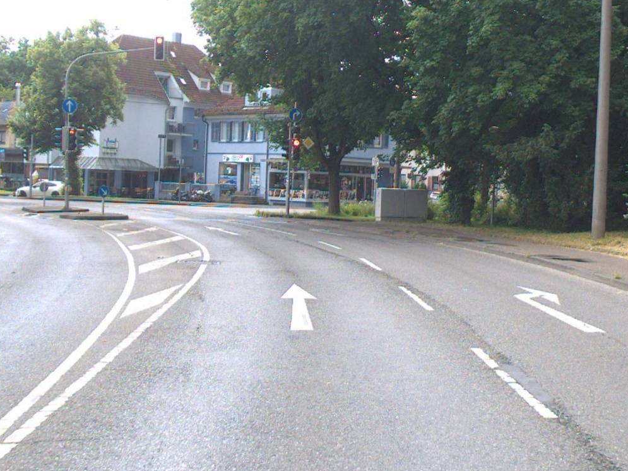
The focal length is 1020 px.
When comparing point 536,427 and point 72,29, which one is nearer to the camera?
point 536,427

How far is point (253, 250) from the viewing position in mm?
23328

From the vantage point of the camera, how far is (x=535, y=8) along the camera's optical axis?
27949mm

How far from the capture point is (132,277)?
54.3 feet

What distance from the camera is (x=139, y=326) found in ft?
36.0

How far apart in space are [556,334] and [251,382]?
13.2 feet

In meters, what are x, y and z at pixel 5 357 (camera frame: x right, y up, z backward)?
(-2.67, -1.00, -9.06)

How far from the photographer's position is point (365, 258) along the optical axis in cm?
2144

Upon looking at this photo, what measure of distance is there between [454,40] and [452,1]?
472 centimetres

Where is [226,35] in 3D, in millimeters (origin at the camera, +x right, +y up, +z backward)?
(-3075, 6692, -35653)

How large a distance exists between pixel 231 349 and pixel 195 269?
825cm

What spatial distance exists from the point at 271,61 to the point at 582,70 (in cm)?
1160

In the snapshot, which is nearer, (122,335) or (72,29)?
(122,335)

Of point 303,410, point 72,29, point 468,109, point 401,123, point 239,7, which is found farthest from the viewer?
point 72,29

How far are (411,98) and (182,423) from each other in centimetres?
2937

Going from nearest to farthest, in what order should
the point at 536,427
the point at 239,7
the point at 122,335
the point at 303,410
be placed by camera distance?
the point at 536,427, the point at 303,410, the point at 122,335, the point at 239,7

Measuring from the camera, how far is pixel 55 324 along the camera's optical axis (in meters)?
11.1

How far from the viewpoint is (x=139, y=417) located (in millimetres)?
6715

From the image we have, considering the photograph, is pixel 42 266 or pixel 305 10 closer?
pixel 42 266

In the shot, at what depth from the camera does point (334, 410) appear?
7.04 m

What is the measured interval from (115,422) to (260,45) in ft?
92.8

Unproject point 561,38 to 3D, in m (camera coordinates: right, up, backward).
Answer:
(6.64, 5.01, -26.85)

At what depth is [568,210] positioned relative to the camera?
91.5 feet
